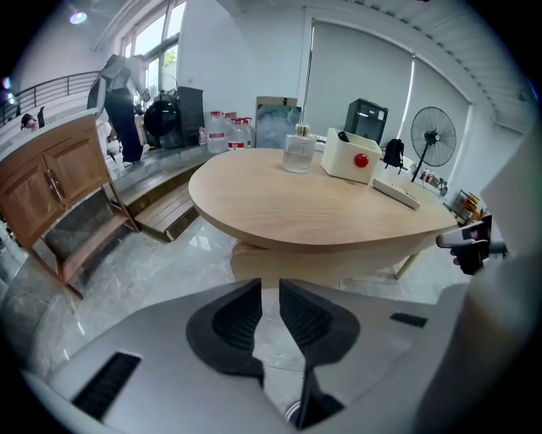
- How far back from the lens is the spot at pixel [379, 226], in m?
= 0.143
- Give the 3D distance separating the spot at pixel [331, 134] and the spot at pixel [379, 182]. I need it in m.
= 0.163
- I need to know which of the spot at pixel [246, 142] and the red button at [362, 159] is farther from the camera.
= spot at pixel [246, 142]
